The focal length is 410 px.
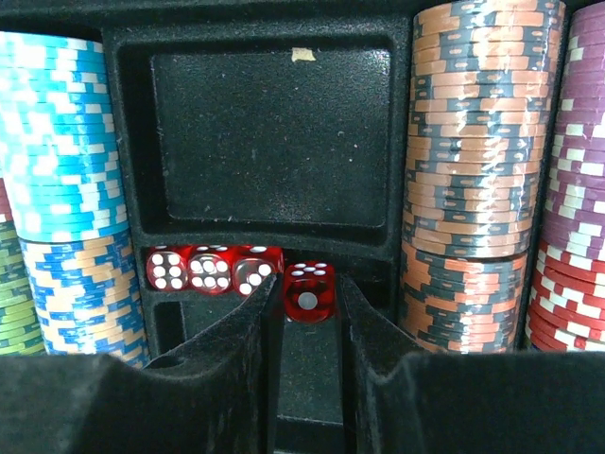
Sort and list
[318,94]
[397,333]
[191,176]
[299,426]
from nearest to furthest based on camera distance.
1. [397,333]
2. [318,94]
3. [191,176]
4. [299,426]

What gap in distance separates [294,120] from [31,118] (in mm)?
86

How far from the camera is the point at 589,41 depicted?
0.102 meters

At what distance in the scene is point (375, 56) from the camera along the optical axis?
0.141 meters

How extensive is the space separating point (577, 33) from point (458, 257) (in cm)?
6.8

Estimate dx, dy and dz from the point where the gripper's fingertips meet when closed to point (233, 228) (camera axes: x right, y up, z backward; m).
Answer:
(-0.031, 0.019, -0.016)

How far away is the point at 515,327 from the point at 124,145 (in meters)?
0.150

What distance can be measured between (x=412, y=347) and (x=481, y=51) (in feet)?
0.245

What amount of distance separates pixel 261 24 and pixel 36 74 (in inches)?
2.82

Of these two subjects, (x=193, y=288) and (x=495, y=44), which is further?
(x=193, y=288)

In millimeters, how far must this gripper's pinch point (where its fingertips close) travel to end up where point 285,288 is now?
10

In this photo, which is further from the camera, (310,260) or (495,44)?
(310,260)

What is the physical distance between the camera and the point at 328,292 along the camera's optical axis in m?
0.151

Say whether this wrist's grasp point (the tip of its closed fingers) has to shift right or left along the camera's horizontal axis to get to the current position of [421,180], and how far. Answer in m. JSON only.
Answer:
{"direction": "right", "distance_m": 0.031}

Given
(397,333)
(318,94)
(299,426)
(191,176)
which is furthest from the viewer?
(299,426)

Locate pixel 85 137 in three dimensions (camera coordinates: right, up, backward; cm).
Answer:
(-7.3, 3.0, -14.3)

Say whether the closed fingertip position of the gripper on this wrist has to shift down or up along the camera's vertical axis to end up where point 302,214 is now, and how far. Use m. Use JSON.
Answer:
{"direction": "up", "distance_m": 0.025}

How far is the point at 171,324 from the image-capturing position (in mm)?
185

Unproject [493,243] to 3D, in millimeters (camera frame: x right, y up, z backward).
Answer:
(54, -5, -113)

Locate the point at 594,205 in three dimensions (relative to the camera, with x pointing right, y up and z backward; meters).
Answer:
(0.080, 0.006, -0.107)

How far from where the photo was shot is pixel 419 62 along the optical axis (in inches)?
4.48

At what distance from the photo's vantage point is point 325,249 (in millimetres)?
153

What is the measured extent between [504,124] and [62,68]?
0.134 metres

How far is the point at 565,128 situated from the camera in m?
0.111

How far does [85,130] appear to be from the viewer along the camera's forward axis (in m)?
0.143

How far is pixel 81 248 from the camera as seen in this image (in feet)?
0.491
